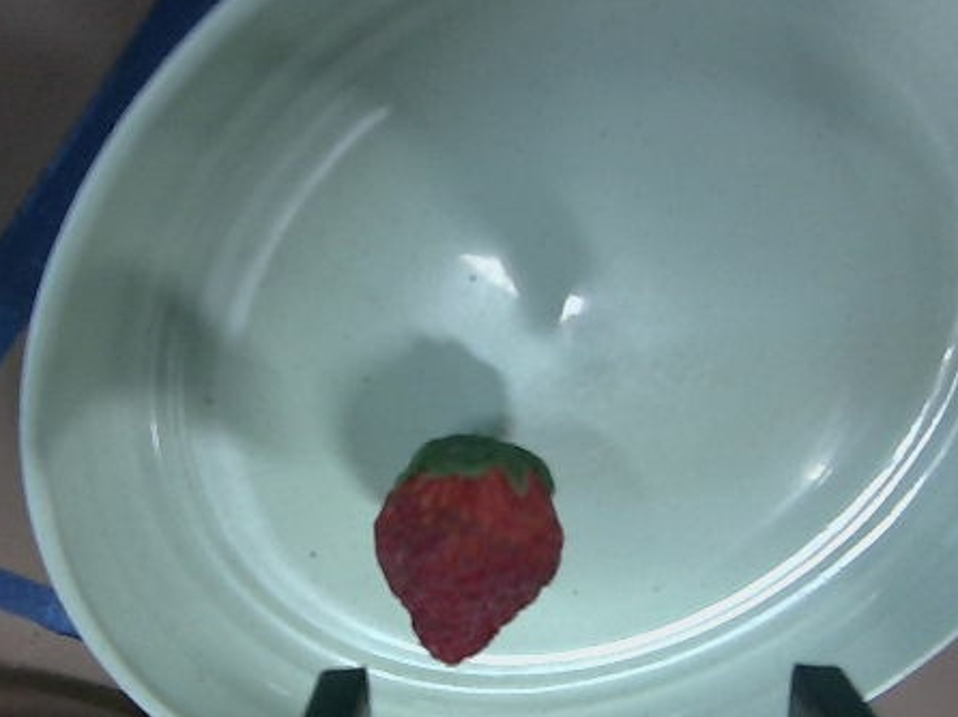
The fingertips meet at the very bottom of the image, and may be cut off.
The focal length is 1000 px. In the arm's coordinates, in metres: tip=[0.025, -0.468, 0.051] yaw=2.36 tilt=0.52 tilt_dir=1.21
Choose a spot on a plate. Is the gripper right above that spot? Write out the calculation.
Plate: at (787, 235)
Going straight down, the gripper lands at: (539, 575)
Offset right in the image ≈ 0.048 m
Offset up in the image ≈ 0.052 m
Image right, in the arm's axes = (cos(yaw), sin(yaw)) = (cos(2.36), sin(2.36)) = (-0.710, 0.704)
Image up, in the arm's axes = (-sin(yaw), cos(yaw)) = (-0.704, -0.710)
Move = offset right * image right + offset up * image up = 0.048 * (-0.710, 0.704) + 0.052 * (-0.704, -0.710) = (-0.071, -0.003) m
New position = tip + move = (0.025, -0.468) + (-0.071, -0.003) = (-0.046, -0.471) m
Distance to move = sqrt((-0.071)^2 + (-0.003)^2) = 0.071 m
Lined up (within 0.02 m)? 0.071 >= 0.02, so no
